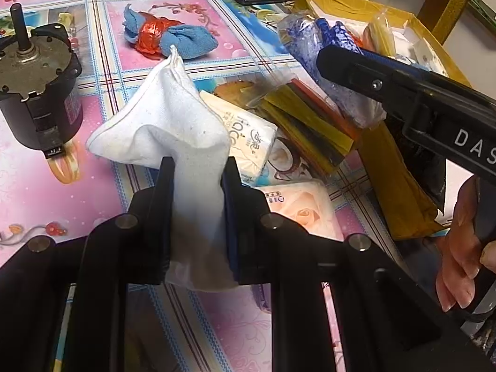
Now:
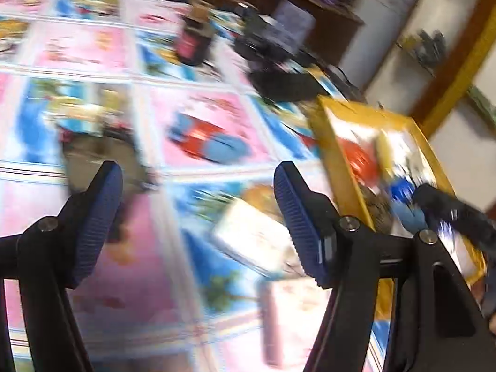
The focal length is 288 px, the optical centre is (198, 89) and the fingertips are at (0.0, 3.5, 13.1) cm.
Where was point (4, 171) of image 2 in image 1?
out of view
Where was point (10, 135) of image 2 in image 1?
out of view
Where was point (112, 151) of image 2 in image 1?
[39, 47]
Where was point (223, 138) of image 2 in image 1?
[184, 30]
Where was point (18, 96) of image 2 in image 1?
out of view
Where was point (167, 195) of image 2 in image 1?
[122, 99]
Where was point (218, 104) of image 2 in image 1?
[183, 8]
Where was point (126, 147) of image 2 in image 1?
[58, 42]
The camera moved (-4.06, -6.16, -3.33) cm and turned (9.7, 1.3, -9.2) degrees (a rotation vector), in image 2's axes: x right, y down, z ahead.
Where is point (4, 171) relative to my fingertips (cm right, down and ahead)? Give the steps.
In image 1: out of view, so can't triangulate
Estimated depth ~ 20.5 cm
Right of the camera ~ -17.1 cm
Down from the camera ~ 7.2 cm
Offset = (right, down, depth) - fingertips = (-17.1, 7.2, 20.5) - (0.0, 3.5, 13.1) = (-17.1, 3.7, 7.4) cm
Between the fingers? no
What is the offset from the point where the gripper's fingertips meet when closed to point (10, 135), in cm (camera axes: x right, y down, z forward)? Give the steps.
In image 1: out of view, so can't triangulate
Estimated depth ~ 23.5 cm
Right of the camera ~ -18.4 cm
Down from the camera ~ 4.5 cm
Offset = (right, down, depth) - fingertips = (-18.4, 4.5, 23.5) - (0.0, 3.5, 13.1) = (-18.4, 1.0, 10.4) cm
Between the fingers? no
